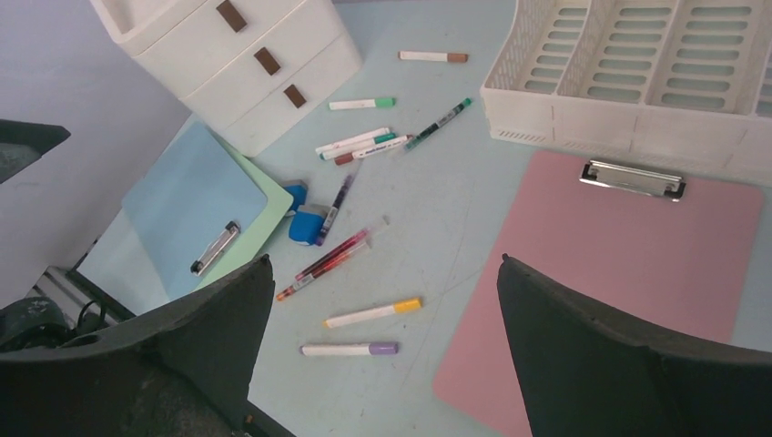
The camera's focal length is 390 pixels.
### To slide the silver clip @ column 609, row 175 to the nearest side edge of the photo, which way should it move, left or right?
Right.

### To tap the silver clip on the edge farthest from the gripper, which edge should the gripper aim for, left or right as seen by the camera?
Right.

